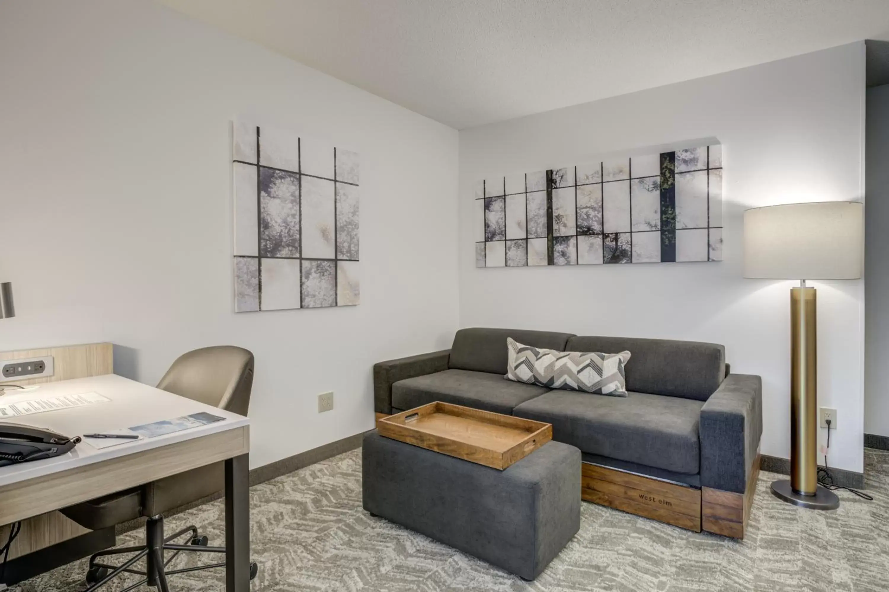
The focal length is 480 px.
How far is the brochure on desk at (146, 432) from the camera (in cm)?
131.2
